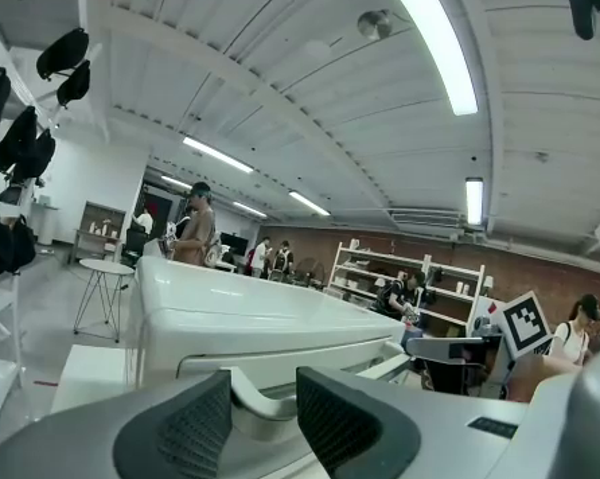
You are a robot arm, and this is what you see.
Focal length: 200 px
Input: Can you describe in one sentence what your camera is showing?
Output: My gripper is up close to a white piece of furniture in a large workshop-like room, with several people, shelves and long ceiling lights in the background.
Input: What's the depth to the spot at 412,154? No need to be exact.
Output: It's 2.6 m away.
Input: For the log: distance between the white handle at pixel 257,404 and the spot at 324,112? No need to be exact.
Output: Roughly 2.7 m in a straight line.
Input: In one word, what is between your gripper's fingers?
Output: Handle
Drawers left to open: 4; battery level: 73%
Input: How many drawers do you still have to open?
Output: 4 drawers
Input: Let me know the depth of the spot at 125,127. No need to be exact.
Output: The spot at 125,127 sits about 2.7 m away.
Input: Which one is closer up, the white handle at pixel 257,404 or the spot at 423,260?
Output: The white handle at pixel 257,404 is nearer the lens.
